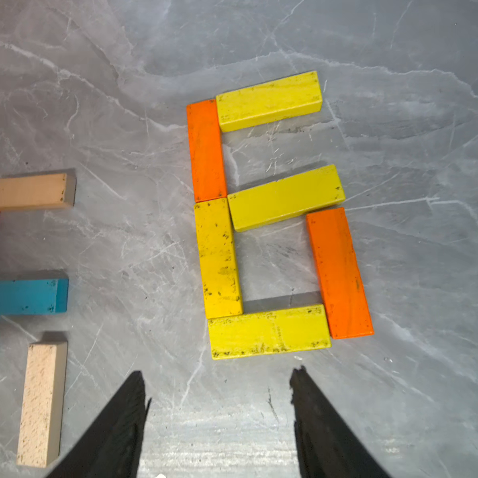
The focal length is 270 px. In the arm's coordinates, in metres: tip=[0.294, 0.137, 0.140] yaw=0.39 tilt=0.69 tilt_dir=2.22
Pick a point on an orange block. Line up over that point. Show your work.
Orange block: pixel (343, 292)
Going straight down, the gripper lands at: (251, 336)
Gap right in the picture ≈ 0.068 m
Gap up in the picture ≈ 0.031 m
Picture right, in the arm's axes = (cos(yaw), sin(yaw)) = (cos(0.39), sin(0.39)) = (0.925, 0.380)
Picture up, in the arm's axes = (-sin(yaw), cos(yaw)) = (-0.380, 0.925)
Move = gap right * picture right + gap up * picture up = 0.068 * (0.925, 0.380) + 0.031 * (-0.380, 0.925) = (0.051, 0.055) m
Goal = tip + move = (0.294, 0.137) + (0.051, 0.055) = (0.345, 0.192) m
Length of the move = sqrt(0.051^2 + 0.055^2) = 0.075 m
Lined up before the move (within 0.02 m)? 0.075 >= 0.02, so no
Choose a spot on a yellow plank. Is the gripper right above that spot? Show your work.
Yellow plank: pixel (289, 96)
Going straight down, the gripper lands at: (251, 336)
Gap right in the picture ≈ 0.035 m
Gap up in the picture ≈ 0.186 m
Picture right, in the arm's axes = (cos(yaw), sin(yaw)) = (cos(0.39), sin(0.39)) = (0.925, 0.380)
Picture up, in the arm's axes = (-sin(yaw), cos(yaw)) = (-0.380, 0.925)
Move = gap right * picture right + gap up * picture up = 0.035 * (0.925, 0.380) + 0.186 * (-0.380, 0.925) = (-0.038, 0.185) m
Goal = tip + move = (0.294, 0.137) + (-0.038, 0.185) = (0.256, 0.322) m
Length of the move = sqrt((-0.038)^2 + 0.185^2) = 0.189 m
Lined up (within 0.02 m)? 0.189 >= 0.02, so no
